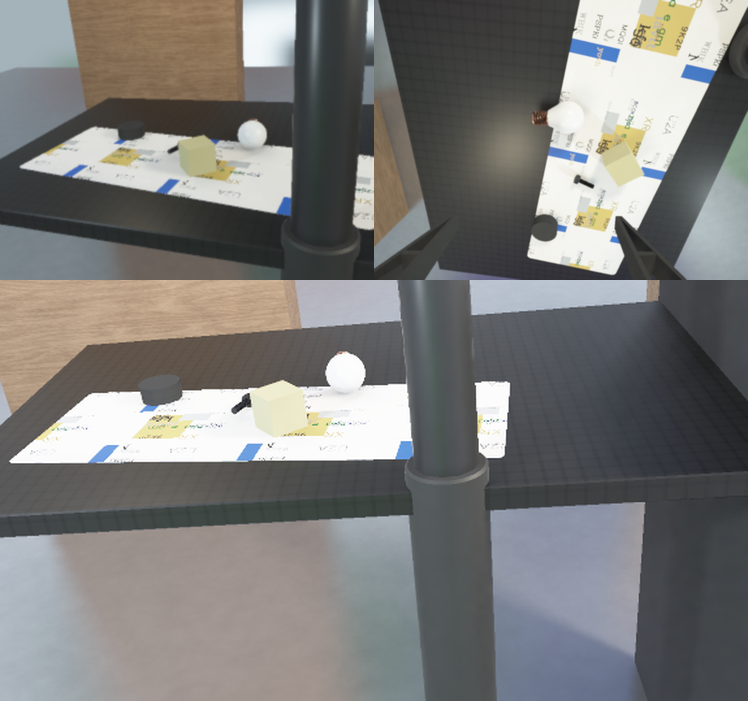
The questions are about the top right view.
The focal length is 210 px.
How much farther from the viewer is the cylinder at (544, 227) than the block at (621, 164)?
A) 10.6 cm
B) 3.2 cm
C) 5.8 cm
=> A
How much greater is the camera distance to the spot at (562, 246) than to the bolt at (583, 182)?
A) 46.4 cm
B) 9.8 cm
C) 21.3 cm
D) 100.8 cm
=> B
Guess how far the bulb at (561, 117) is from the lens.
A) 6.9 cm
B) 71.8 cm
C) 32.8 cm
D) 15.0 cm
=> C
